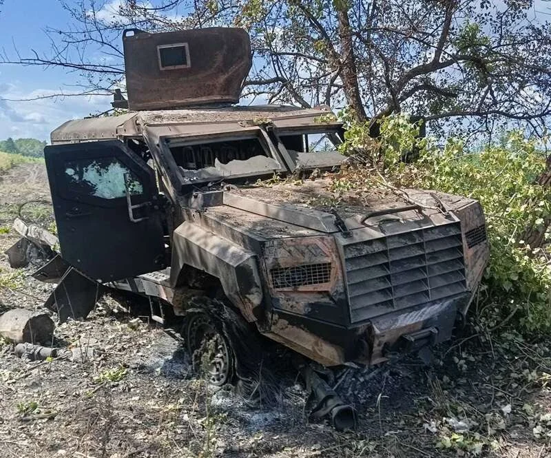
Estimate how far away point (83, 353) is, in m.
5.277
